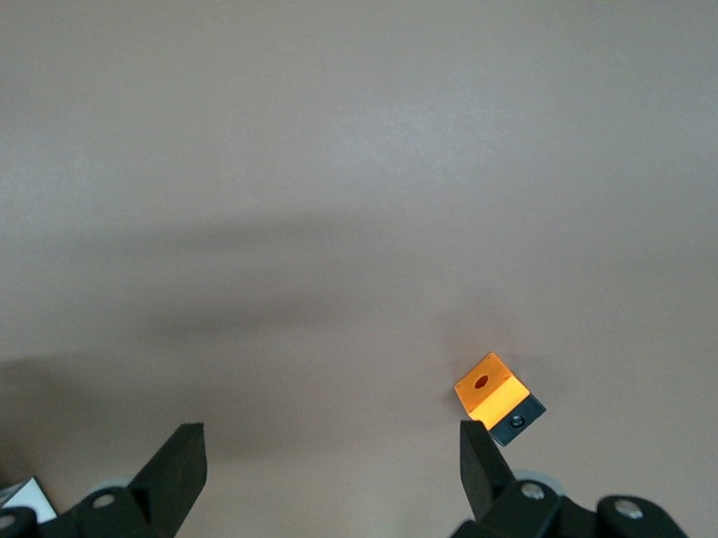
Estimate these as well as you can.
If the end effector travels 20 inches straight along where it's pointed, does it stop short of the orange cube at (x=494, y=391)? No.
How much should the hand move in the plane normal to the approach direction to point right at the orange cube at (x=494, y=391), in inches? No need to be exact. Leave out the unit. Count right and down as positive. [7, 5]
